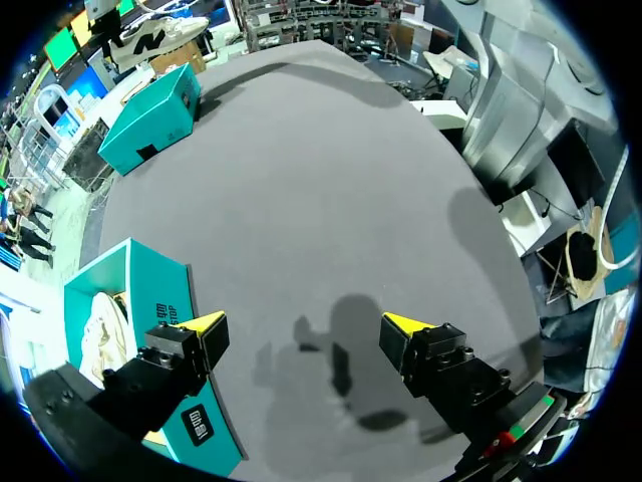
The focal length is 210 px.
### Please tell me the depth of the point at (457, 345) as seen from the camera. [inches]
The depth is 2.5 in.

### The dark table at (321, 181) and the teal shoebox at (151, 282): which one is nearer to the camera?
Should be the teal shoebox.

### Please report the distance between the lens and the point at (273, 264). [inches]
Around 12.7 in.

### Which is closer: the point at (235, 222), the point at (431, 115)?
That would be the point at (235, 222).

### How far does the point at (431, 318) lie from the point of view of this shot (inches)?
Estimated at 10.7 in.

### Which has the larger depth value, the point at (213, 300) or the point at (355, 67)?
It would be the point at (355, 67).

